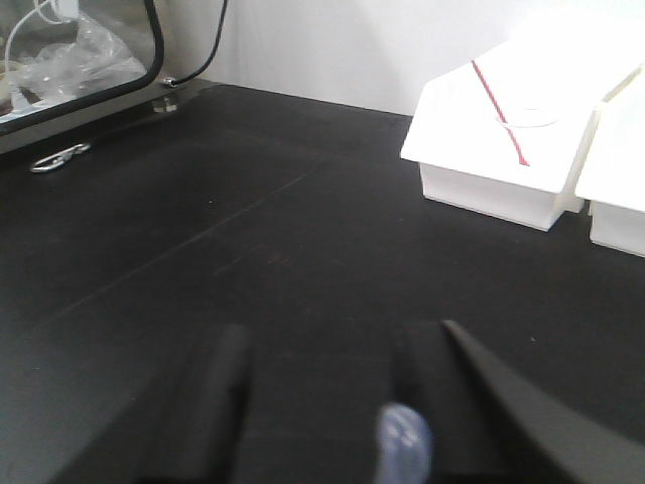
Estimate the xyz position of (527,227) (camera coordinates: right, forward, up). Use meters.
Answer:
(0.193, 0.471, -0.001)

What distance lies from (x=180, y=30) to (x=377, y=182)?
24.88 inches

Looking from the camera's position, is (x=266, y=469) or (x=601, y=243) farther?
(x=601, y=243)

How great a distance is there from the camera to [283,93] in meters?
0.891

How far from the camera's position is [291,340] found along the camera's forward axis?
0.376 metres

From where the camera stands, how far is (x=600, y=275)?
0.403 meters

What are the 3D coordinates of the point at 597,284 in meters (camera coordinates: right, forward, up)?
(0.216, 0.394, -0.046)

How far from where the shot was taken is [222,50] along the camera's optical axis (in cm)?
95.7

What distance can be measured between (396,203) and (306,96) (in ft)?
1.267

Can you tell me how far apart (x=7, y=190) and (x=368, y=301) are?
56.2 centimetres

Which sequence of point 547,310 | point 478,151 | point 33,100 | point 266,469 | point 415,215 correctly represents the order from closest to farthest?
point 266,469 → point 547,310 → point 478,151 → point 415,215 → point 33,100

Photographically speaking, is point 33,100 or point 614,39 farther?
point 33,100

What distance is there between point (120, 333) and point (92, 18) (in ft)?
1.844

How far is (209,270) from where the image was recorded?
18.44 inches

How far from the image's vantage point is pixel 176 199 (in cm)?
61.1

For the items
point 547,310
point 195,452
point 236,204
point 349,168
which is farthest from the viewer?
point 349,168

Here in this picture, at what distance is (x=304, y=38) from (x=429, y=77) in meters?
0.234

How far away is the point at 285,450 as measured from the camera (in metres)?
0.296

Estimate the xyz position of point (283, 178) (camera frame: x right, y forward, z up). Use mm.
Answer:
(-49, 630, 60)

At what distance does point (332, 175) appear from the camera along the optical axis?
624mm

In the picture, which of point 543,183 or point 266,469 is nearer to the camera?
point 266,469

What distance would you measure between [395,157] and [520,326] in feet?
1.098

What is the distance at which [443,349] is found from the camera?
9.6 cm
